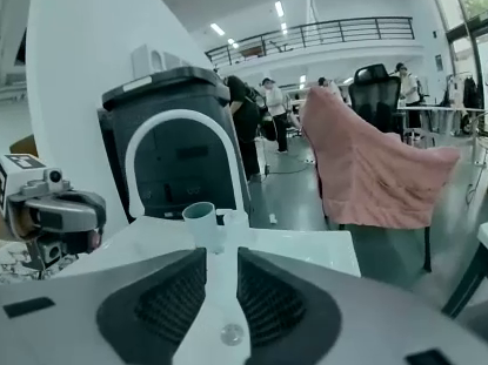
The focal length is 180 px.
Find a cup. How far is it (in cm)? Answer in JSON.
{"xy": [202, 224], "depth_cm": 40.1}
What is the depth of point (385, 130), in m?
1.283
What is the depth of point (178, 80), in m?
0.612
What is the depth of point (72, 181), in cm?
55.3
